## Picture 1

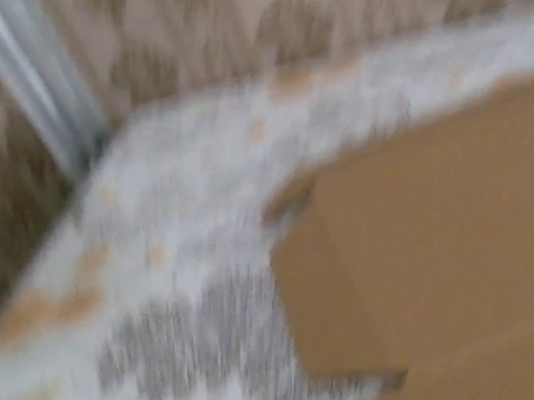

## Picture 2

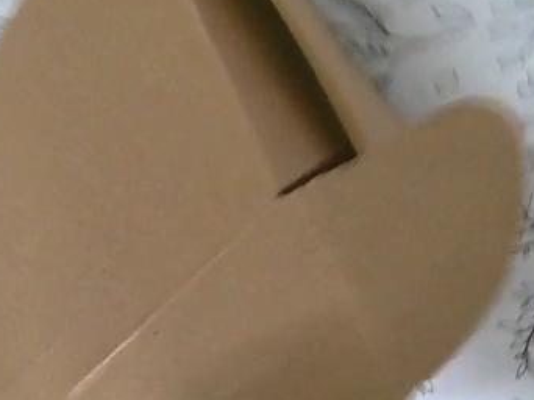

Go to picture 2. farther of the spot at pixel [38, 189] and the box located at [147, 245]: spot at pixel [38, 189]
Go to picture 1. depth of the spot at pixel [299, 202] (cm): 35
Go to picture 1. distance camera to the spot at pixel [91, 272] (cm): 37
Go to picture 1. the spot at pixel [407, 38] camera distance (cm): 48
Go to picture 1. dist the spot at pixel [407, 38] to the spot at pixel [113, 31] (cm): 24
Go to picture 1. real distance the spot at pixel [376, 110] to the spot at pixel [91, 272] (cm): 20
